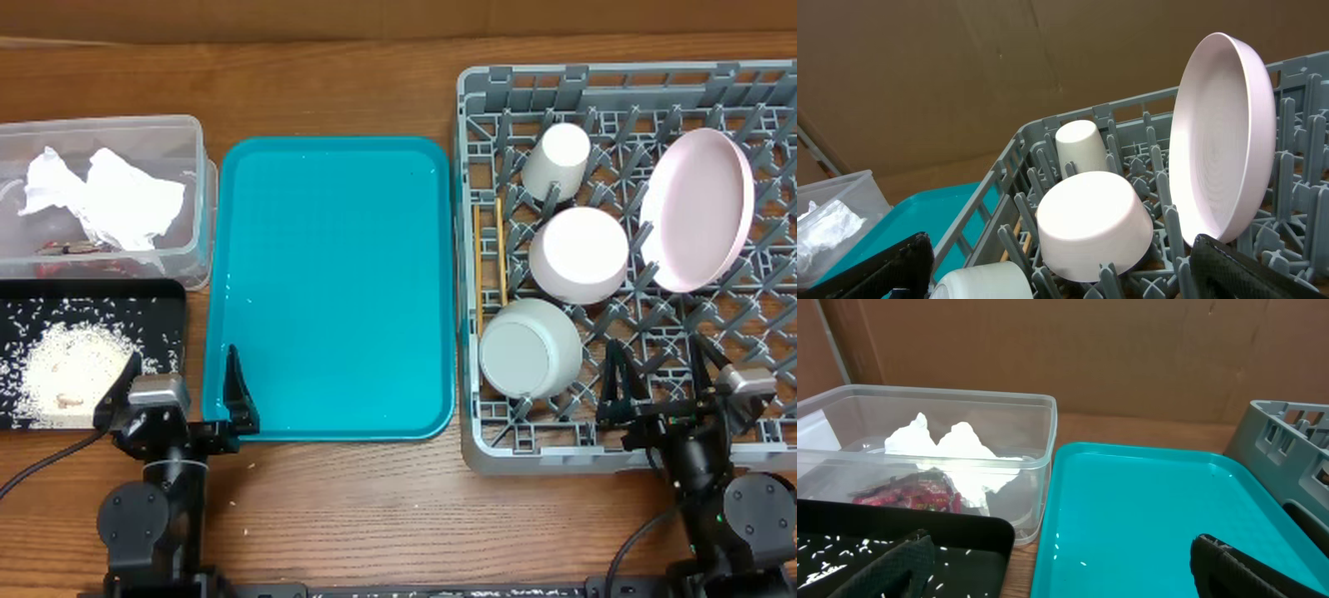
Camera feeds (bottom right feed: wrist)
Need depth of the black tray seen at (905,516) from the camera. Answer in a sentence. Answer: The black tray seen at (905,516) has a depth from the camera of 10.7in.
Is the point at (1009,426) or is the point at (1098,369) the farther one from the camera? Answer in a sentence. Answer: Given the point at (1009,426) and the point at (1098,369), the farther one from the lens is the point at (1098,369).
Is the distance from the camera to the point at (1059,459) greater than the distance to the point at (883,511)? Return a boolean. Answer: True
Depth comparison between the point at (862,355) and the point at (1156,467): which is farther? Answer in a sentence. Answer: In terms of distance to the camera, between the point at (862,355) and the point at (1156,467) the larger belongs to the point at (862,355).
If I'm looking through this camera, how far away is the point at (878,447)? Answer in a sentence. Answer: The point at (878,447) lies at roughly 16.8in from the camera.
